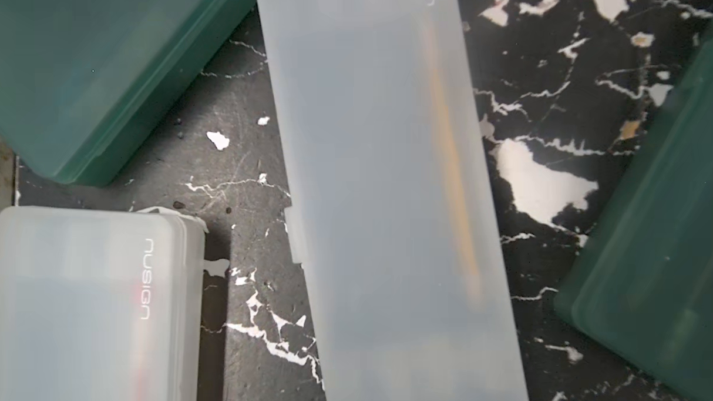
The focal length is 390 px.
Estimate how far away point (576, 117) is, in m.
0.157
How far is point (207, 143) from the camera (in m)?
0.163
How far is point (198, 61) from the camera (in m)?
0.153
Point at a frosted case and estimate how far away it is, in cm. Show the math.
Position in the image: (390, 214)
Opposite edges: (290, 236), (491, 200)
Size in pixels = √((491 - 290)² + (236 - 200)²) = 204 px
Actual size ≈ 7.0 cm
Distance = focal length × actual size / size in pixels = 390 × 7.0 / 204 = 13.4 cm
